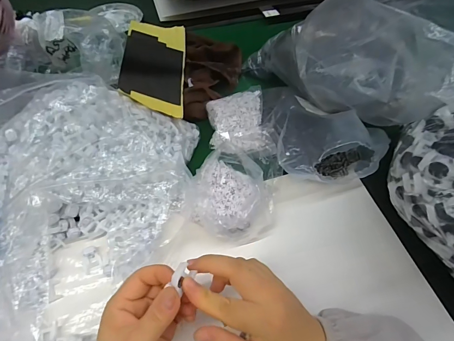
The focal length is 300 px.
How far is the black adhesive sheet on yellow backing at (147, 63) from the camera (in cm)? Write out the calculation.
Edges: (151, 24), (151, 109)
Real span ≈ 13.7 cm
Span in the image = 109 - 24 = 85 px
Depth = focal length * real span / span in the image = 300 * 13.7 / 85 = 48.4 cm
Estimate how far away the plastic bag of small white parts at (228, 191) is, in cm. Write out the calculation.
Edges: (233, 153), (233, 243)
Real span ≈ 11.9 cm
Span in the image = 243 - 153 = 90 px
Depth = focal length * real span / span in the image = 300 * 11.9 / 90 = 39.7 cm
